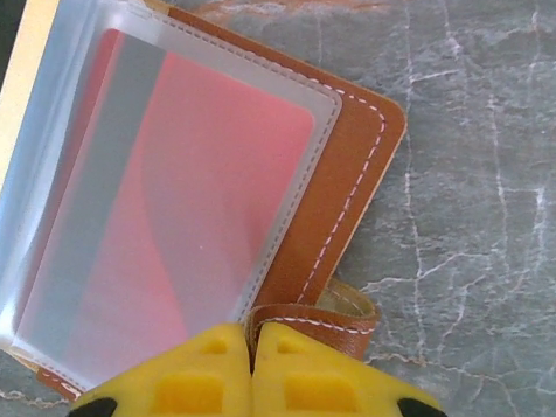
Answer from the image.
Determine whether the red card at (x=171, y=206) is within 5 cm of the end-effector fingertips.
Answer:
Yes.
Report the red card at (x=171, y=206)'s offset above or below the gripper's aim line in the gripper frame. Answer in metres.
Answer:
You'd move 0.021 m up.
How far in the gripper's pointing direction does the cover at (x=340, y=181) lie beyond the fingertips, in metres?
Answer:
About 0.016 m, forward only.
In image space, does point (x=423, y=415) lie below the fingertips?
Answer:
Yes.
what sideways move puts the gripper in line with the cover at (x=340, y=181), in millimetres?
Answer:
That's 17 mm right.
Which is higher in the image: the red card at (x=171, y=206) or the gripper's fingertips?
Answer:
The red card at (x=171, y=206) is higher in the image.
